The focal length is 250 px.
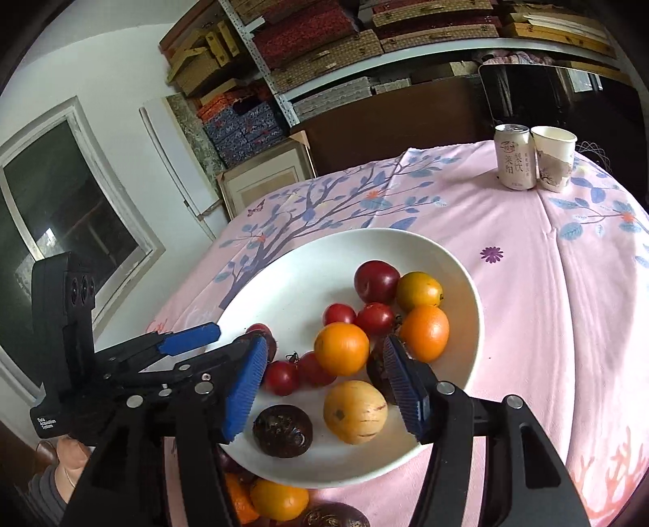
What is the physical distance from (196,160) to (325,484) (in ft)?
5.47

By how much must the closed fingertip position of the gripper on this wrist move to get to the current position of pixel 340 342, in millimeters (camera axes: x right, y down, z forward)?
(8, 9, 38)

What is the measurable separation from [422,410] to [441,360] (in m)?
0.10

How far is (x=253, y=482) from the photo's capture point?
122 mm

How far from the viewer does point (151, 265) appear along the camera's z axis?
3.594 feet

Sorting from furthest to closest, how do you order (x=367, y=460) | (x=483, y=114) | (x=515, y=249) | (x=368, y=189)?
1. (x=483, y=114)
2. (x=368, y=189)
3. (x=515, y=249)
4. (x=367, y=460)

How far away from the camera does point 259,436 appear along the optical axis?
0.14 metres

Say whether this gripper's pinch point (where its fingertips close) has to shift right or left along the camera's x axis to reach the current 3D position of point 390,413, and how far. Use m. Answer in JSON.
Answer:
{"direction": "right", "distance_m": 0.042}

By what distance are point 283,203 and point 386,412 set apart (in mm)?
526

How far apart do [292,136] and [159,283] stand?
3.372 ft

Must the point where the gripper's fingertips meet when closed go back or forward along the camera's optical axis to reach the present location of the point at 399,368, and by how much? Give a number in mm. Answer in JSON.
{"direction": "back", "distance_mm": 35}

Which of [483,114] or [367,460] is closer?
[367,460]

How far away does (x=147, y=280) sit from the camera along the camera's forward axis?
1.06 metres

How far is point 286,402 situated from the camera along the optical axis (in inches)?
7.42

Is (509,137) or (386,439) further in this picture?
(509,137)

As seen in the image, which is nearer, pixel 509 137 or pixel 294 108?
pixel 509 137

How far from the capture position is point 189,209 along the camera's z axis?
1292 millimetres

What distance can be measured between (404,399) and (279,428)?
10.2 centimetres

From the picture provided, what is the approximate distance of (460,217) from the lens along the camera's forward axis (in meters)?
0.28

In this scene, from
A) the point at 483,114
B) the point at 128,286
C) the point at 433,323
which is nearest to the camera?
the point at 433,323

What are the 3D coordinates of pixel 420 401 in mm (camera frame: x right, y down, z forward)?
(31, 41, 71)

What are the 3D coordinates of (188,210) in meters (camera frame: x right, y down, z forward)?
(-0.822, -0.393, 1.288)

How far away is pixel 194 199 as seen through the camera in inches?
51.81

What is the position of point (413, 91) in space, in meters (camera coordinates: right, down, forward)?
(0.360, -0.771, 0.786)

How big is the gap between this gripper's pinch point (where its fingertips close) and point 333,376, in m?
0.06

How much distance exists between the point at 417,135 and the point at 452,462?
1.15 m

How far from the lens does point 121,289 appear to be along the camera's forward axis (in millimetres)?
982
